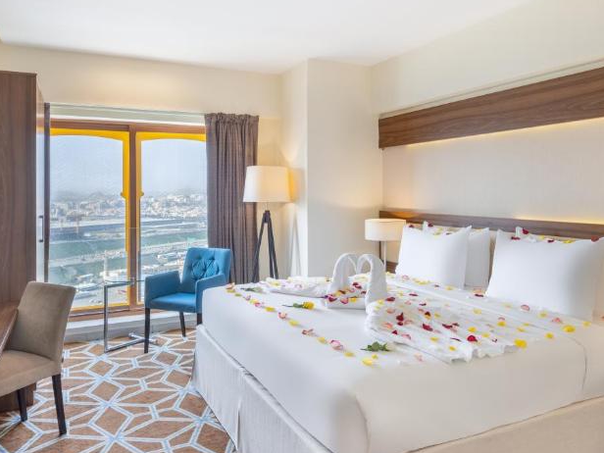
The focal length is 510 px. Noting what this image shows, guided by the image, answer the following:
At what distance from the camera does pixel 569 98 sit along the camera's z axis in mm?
3200

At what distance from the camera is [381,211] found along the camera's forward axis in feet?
16.6

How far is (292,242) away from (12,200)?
8.71 ft

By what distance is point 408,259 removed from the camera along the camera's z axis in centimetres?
405

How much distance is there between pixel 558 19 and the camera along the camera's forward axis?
3.20 meters

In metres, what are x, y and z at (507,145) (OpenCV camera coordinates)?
(1.53, -0.61, 3.73)

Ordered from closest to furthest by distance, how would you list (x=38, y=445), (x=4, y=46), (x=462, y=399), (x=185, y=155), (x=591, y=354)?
(x=462, y=399)
(x=591, y=354)
(x=38, y=445)
(x=4, y=46)
(x=185, y=155)

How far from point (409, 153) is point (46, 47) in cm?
340

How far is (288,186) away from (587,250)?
9.45 feet

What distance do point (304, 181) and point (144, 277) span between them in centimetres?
180

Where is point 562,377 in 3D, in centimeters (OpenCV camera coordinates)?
(117, 68, 230)

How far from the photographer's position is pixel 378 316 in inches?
103

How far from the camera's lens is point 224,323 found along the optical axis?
3136 millimetres

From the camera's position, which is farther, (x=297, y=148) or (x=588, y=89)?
(x=297, y=148)

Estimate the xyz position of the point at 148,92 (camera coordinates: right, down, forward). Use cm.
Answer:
(-150, -131, 490)

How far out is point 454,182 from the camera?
166 inches

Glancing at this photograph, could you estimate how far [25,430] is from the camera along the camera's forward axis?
3.08 meters

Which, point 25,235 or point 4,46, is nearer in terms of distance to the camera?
point 25,235

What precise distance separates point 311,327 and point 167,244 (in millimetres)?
3107

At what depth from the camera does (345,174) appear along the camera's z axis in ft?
16.3

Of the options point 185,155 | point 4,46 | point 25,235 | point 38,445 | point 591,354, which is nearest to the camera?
point 591,354

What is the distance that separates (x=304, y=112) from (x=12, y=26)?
251 cm
